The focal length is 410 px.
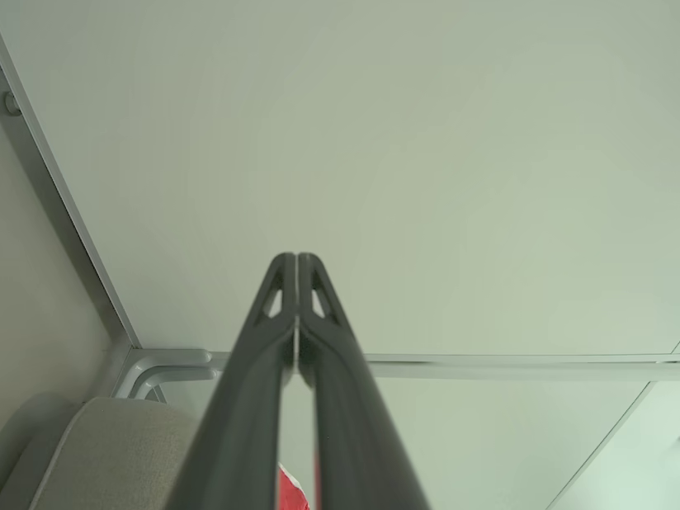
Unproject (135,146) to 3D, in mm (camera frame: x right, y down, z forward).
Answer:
(-305, -165, 563)

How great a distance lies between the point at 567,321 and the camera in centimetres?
80.3

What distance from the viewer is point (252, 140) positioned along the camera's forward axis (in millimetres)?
568

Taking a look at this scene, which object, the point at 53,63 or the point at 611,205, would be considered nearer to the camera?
the point at 53,63

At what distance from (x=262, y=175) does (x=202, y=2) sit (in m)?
0.240

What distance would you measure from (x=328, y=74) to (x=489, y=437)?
3.166 feet

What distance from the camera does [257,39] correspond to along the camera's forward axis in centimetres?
48.5

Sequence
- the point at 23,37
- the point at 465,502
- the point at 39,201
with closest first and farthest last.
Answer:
the point at 23,37 < the point at 39,201 < the point at 465,502

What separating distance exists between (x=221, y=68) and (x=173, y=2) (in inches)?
3.67

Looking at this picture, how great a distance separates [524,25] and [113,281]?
76.4 cm

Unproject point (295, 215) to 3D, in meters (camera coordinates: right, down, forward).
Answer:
(-0.073, -0.065, 0.649)

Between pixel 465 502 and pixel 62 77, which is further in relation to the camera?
pixel 465 502

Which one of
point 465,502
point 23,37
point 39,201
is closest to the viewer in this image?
point 23,37

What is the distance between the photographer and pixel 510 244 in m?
0.691

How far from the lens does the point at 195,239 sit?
67.1 centimetres

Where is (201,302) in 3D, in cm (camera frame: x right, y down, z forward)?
(-27.0, 9.3, 76.5)

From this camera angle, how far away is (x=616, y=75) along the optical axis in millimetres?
522

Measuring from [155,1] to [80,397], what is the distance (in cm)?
73.9

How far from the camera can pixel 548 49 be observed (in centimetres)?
50.3

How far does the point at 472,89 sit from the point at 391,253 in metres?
0.283

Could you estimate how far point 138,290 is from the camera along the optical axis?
2.439ft

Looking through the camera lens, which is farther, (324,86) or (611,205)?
(611,205)

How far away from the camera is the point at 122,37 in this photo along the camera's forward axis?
471 millimetres
